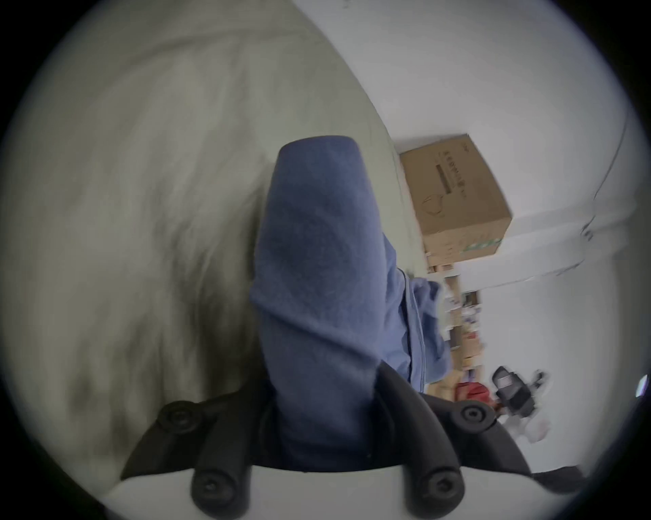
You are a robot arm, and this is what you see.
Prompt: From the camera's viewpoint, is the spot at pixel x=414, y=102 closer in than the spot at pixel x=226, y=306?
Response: Nope

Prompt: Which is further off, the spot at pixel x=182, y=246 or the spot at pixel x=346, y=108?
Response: The spot at pixel x=346, y=108

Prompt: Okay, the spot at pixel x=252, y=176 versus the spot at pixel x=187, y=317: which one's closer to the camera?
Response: The spot at pixel x=187, y=317

